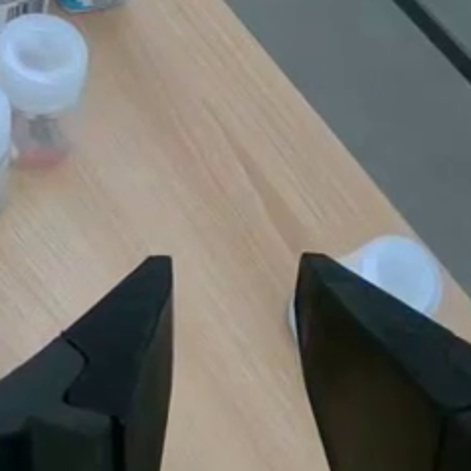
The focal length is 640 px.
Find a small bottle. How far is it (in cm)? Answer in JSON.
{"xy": [38, 52], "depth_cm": 22.6}
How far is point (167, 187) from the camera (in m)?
0.279
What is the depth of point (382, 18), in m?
1.863
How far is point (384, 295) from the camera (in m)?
0.087
